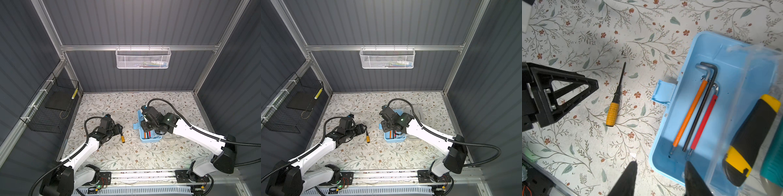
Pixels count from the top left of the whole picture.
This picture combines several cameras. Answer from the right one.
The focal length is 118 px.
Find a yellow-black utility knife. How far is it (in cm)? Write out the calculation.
Location: (751, 138)
Edge pixels: (729, 181), (769, 95)
Apparent span = sqrt((769 - 729)^2 + (181 - 95)^2) = 95 px
True span: about 14.1 cm
Depth = focal length * true span / apparent span = 118 * 14.1 / 95 = 17.5 cm
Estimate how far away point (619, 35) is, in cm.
33.6
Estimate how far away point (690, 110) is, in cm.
27.2
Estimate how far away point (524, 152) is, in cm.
32.3
